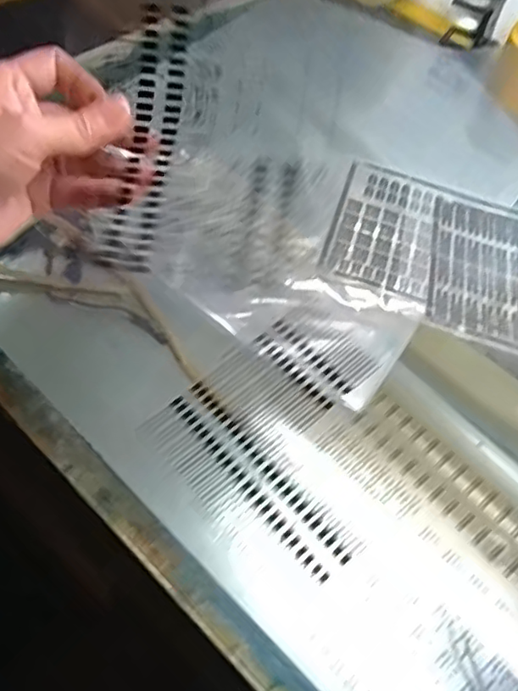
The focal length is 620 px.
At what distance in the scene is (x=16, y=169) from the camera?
0.945 feet

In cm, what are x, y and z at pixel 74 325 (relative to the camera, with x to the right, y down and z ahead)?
(-18.1, -2.0, 60.0)

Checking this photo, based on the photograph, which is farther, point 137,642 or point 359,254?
point 137,642

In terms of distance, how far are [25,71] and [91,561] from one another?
0.455m

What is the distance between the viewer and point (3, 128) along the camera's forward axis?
0.934 ft

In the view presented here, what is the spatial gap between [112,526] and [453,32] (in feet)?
2.153

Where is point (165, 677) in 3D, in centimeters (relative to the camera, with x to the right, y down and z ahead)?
(-8.9, 31.7, 58.8)

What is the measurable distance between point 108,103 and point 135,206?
2.20 inches

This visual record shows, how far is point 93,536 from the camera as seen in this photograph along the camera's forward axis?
0.602 meters

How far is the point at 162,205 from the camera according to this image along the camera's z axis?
1.014ft

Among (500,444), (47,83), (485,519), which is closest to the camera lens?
(47,83)

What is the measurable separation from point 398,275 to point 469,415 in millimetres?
209

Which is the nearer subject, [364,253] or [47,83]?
[47,83]

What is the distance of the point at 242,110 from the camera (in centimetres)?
31.0

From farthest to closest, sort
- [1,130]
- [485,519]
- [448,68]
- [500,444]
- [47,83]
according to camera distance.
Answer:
[448,68], [500,444], [485,519], [47,83], [1,130]

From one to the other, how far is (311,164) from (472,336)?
204 millimetres

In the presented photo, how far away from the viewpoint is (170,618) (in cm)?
60.6

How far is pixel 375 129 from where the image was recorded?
2.581ft

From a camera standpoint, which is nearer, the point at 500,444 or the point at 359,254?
the point at 359,254

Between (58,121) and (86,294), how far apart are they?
37.1 centimetres

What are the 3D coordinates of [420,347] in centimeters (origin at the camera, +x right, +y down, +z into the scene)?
(16.5, 0.2, 64.0)

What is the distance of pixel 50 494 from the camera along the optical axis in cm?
58.6

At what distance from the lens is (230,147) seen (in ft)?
1.017
